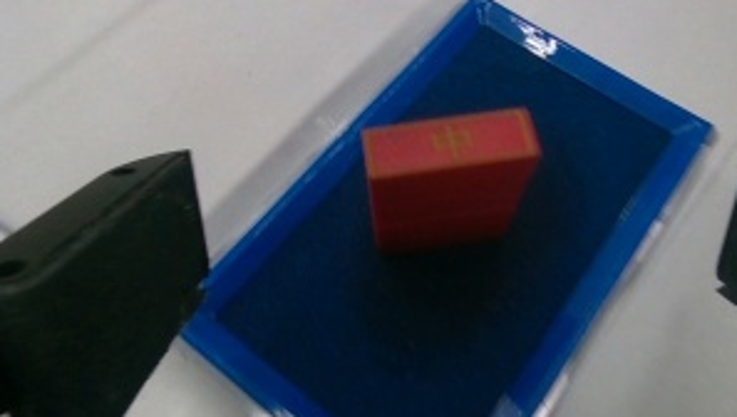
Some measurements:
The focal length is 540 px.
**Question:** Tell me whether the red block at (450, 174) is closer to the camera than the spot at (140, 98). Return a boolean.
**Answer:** true

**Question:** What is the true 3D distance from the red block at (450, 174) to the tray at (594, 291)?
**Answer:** That's roughly 5.3 centimetres.

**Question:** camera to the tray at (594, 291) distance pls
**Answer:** The tray at (594, 291) sits about 12.7 centimetres away.

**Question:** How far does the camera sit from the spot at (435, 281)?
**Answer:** Roughly 13.2 centimetres.

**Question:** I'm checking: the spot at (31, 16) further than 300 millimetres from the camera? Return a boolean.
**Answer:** false

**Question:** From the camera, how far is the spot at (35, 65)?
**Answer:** 19.0 centimetres, roughly.

